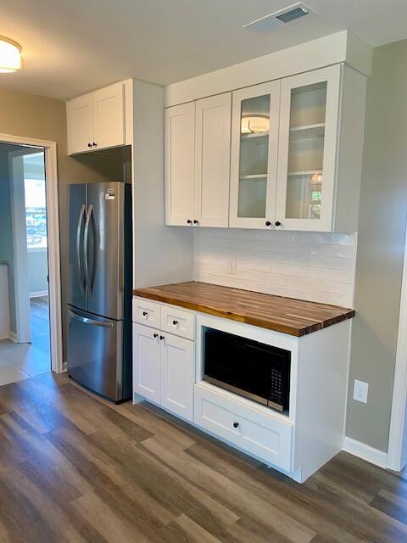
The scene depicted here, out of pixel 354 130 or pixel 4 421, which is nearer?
pixel 354 130

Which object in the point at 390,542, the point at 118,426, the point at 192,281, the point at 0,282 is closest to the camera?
the point at 390,542

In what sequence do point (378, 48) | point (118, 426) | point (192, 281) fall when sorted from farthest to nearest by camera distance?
1. point (192, 281)
2. point (118, 426)
3. point (378, 48)

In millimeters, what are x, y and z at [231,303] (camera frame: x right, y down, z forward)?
(183, 211, 2779)

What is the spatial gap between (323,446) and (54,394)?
2.20 m

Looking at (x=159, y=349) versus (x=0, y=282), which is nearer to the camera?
(x=159, y=349)

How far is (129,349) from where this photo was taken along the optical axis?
3.36 m

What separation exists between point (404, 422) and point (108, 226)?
2.41m

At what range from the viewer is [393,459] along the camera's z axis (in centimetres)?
254

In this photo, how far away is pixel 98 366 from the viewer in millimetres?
3432

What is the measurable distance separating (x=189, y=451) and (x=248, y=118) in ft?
7.27

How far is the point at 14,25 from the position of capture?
2236 millimetres

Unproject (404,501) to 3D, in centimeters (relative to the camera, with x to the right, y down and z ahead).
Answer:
(109, 125, 227)

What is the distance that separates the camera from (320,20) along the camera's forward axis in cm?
211

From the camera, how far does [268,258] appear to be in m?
3.09

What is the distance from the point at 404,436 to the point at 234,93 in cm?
242

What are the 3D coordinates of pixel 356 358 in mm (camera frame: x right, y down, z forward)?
(970, 551, 2650)

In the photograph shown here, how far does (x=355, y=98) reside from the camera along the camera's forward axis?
241 centimetres

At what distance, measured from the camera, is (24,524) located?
81.8 inches

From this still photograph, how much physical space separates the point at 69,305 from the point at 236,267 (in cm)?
155

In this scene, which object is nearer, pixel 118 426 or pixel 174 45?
pixel 174 45

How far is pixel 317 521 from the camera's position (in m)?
2.12

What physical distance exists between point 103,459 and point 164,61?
8.45 feet
